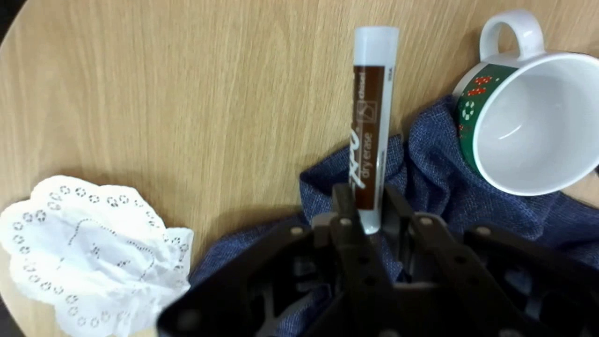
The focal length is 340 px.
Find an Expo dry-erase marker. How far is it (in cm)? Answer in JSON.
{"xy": [372, 107], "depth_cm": 13.8}
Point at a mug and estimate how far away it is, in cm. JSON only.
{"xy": [537, 123], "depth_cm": 34.3}
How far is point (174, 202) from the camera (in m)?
0.389
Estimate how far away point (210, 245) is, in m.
0.412
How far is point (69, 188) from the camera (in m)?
0.374
